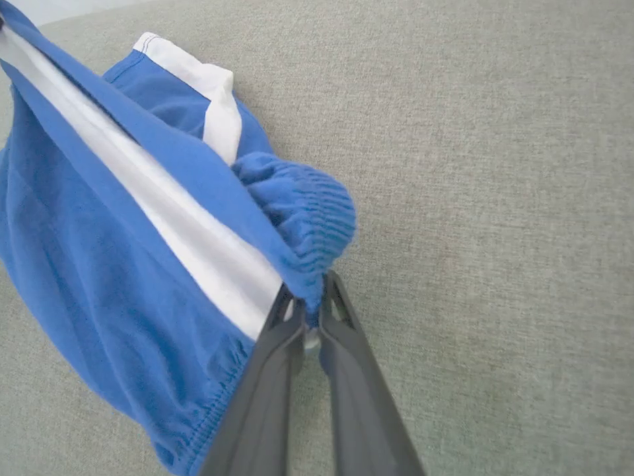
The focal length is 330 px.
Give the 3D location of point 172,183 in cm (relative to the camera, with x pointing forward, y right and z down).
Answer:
(13.8, -6.2, -2.3)

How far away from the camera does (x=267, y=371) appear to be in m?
0.07

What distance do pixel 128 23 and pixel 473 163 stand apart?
1.254 feet

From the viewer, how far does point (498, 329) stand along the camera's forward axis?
0.14 meters

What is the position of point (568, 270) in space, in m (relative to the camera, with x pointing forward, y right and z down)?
(0.146, 0.113, 0.015)

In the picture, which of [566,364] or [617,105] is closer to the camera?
[566,364]

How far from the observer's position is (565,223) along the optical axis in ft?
0.50

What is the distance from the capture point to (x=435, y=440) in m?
0.14

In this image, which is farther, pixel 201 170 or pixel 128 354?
pixel 128 354

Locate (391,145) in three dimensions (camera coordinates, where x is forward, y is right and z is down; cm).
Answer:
(19.1, 4.3, -5.4)

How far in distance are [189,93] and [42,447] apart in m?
0.25

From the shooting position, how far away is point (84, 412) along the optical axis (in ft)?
0.62

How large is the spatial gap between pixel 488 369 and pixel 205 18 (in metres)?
0.36

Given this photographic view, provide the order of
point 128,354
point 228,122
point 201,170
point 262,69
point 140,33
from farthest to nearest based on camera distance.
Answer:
point 140,33, point 262,69, point 228,122, point 128,354, point 201,170

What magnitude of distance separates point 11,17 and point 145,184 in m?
0.18

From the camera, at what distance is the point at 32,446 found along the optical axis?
0.20 metres

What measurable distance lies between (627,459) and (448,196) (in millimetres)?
130

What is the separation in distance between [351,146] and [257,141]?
56 millimetres

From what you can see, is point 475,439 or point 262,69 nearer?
point 475,439

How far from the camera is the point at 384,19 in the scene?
24.2cm

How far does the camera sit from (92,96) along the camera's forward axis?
16.4 centimetres

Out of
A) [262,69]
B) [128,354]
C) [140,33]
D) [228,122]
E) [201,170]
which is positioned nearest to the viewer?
[201,170]

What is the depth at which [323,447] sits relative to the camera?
150 millimetres
